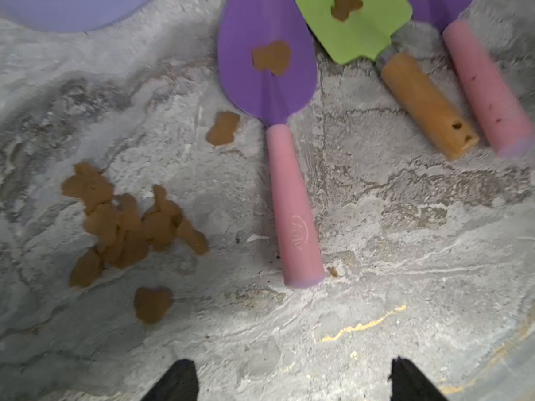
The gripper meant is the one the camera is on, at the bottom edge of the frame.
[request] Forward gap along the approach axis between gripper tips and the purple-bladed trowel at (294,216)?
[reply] 3.9 in.
